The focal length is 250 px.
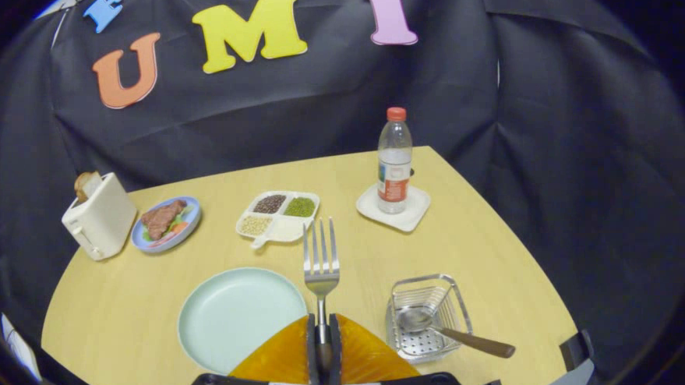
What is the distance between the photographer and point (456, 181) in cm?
60.4

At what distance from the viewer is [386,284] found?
1.156ft

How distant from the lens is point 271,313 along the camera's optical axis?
31.0cm

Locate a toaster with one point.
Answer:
(97, 216)

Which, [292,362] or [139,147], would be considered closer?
[292,362]

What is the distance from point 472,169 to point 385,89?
1.697 feet

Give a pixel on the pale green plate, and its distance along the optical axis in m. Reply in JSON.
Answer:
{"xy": [230, 315], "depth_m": 0.304}

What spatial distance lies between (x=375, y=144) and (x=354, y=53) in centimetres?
39.2

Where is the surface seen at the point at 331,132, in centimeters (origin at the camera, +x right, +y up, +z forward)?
(-3.7, 24.5, 86.4)

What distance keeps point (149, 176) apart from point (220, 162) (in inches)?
12.91

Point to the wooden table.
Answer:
(121, 311)

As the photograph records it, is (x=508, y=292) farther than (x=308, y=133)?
No

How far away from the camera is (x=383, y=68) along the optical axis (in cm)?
75.0

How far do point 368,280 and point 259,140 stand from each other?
0.680 metres

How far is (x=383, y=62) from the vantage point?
29.06 inches

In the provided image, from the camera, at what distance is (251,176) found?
0.728m

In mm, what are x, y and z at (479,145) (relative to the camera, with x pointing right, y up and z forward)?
(552, 225, 888)

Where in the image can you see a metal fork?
[321,260]

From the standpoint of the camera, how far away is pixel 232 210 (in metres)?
0.569

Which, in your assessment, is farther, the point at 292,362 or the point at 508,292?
the point at 508,292

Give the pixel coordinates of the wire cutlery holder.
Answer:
(429, 315)

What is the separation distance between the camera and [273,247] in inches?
17.52

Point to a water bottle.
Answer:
[394,163]
